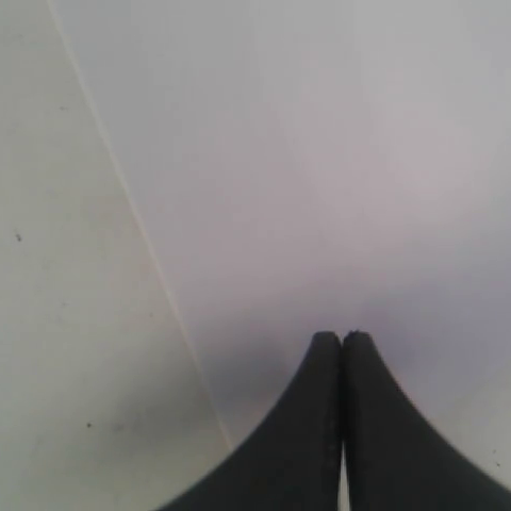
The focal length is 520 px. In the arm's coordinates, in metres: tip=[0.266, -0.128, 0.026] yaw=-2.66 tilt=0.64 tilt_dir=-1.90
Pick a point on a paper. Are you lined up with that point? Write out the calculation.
Paper: at (421, 160)
Going straight down, the gripper lands at: (315, 362)
Gap right in the picture: about 0.034 m
Gap up in the picture: about 0.054 m
Picture right, in the arm's axes = (cos(yaw), sin(yaw)) = (cos(-2.66), sin(-2.66)) = (-0.886, -0.463)
Picture up, in the arm's axes = (-sin(yaw), cos(yaw)) = (0.463, -0.886)
Move = gap right * picture right + gap up * picture up = 0.034 * (-0.886, -0.463) + 0.054 * (0.463, -0.886) = (-0.005, -0.064) m
Target = tip + move = (0.266, -0.128) + (-0.005, -0.064) = (0.261, -0.192) m
Length of the move = sqrt((-0.005)^2 + (-0.064)^2) = 0.064 m
Lined up (within 0.02 m)? 0.064 >= 0.02, so no
